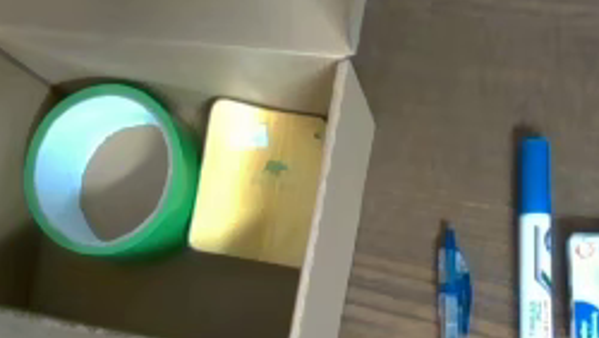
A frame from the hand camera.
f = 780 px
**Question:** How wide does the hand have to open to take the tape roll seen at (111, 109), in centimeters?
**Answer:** It's about 9.5 cm across.

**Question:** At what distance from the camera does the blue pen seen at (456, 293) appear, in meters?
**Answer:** I'd say 0.396 m.

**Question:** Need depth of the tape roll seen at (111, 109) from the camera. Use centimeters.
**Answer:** It's 42.3 cm away.

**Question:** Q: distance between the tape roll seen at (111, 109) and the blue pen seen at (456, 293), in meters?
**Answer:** They're about 0.208 m apart.

